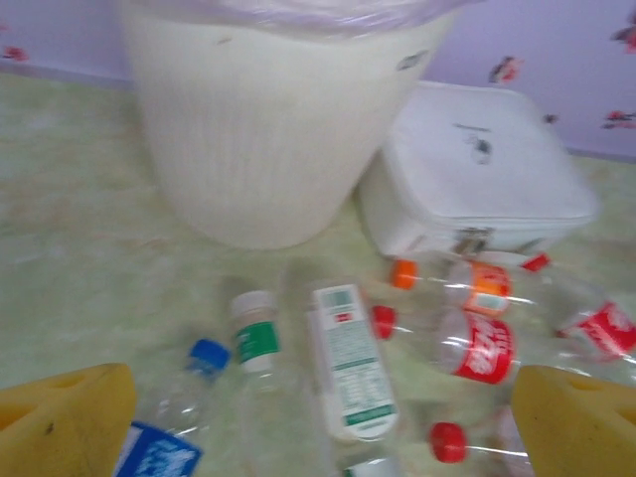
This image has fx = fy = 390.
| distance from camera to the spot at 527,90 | 23.1in |
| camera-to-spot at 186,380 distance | 12.7in |
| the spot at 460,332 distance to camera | 13.8in |
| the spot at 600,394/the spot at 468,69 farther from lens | The spot at 468,69 |
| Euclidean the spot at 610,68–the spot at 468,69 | 8.5in |
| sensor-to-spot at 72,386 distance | 3.0in |
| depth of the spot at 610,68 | 22.3in |
